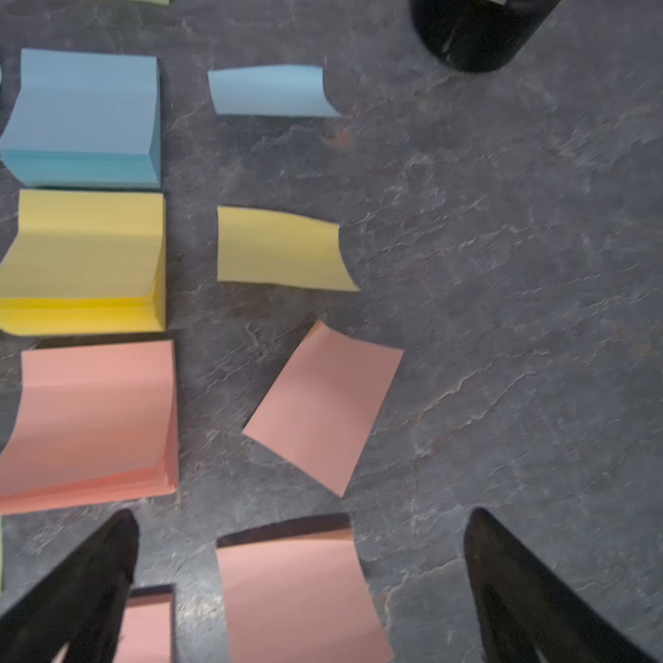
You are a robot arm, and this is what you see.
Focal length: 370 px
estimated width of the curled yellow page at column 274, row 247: 4.3 centimetres
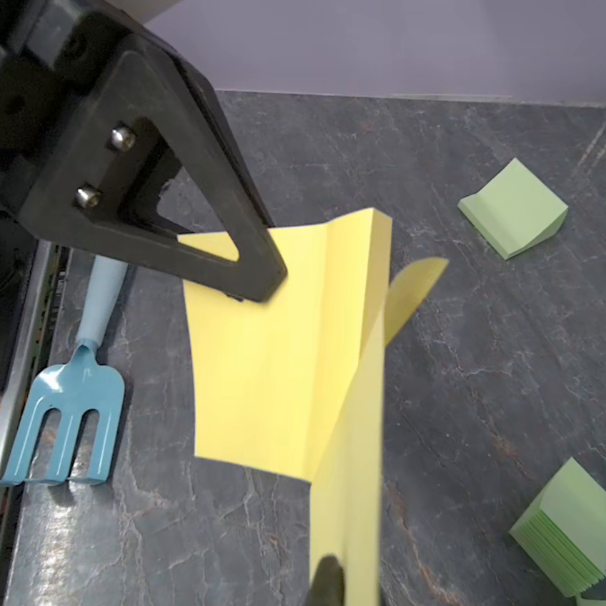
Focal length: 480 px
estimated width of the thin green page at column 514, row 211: 7.8 centimetres
